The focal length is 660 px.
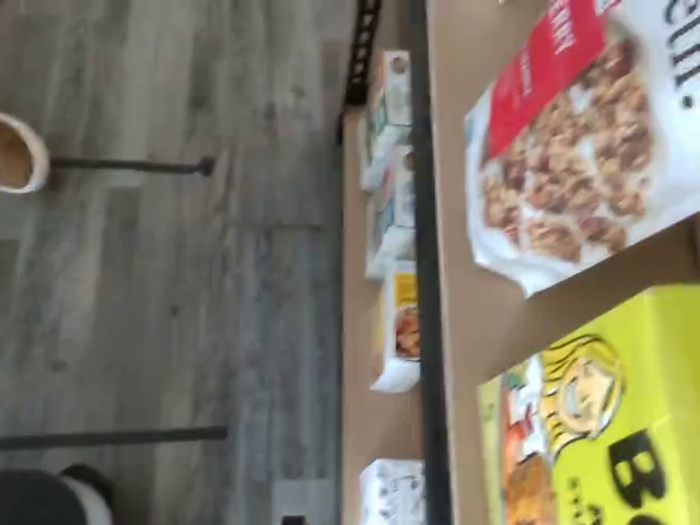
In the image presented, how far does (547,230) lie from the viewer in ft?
0.997

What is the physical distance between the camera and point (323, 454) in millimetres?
1015

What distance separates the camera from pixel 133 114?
3.957 ft

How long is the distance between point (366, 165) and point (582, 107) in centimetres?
77.4

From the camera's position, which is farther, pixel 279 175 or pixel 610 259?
pixel 279 175

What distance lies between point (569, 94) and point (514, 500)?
170 millimetres

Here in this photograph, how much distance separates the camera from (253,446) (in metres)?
1.009

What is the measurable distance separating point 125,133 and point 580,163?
42.07 inches

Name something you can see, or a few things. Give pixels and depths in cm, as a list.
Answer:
- grey wood floor (165, 275): 109.5 cm

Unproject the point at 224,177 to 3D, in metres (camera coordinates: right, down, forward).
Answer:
(-0.239, -0.172, 1.174)

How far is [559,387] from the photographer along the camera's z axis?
0.801 ft

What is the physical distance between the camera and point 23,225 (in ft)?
3.629

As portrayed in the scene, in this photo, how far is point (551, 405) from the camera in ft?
0.815

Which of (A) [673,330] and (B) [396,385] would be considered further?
(B) [396,385]

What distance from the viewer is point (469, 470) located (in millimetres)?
317

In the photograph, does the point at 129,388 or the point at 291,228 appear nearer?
the point at 129,388

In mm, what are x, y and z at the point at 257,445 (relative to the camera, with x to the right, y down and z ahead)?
(-155, 261, 1010)

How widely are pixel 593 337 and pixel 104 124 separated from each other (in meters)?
1.145
